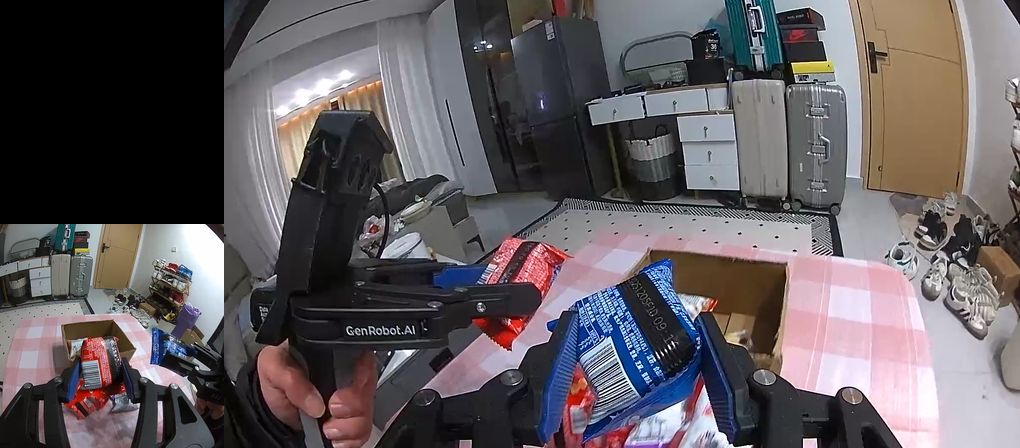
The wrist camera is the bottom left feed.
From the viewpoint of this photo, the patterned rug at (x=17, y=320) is 1046 millimetres away.
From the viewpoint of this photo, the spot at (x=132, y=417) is 283 millimetres away.
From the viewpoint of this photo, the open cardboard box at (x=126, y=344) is 413 millimetres away.
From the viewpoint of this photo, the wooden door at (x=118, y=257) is 1961 millimetres away.
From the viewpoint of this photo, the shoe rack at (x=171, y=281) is 1332 millimetres away.
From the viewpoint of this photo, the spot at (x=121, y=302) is 1884 millimetres away.
